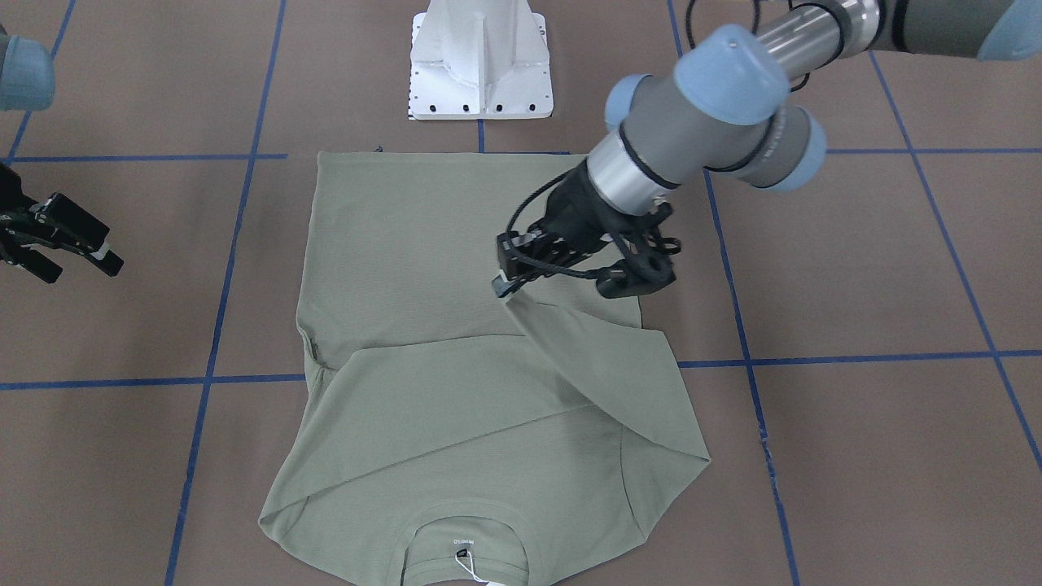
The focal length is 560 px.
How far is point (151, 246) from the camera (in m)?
0.890
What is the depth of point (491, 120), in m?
1.028
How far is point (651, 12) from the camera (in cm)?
117.0
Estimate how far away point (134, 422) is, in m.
0.781
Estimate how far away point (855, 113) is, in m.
1.075
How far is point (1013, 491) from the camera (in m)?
0.791
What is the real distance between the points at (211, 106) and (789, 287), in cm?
105.6
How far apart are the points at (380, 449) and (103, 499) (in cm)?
36.3
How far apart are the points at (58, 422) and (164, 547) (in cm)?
24.2
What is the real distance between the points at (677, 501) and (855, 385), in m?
0.337
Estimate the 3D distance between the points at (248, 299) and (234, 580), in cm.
38.9
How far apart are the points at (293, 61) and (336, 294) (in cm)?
50.9
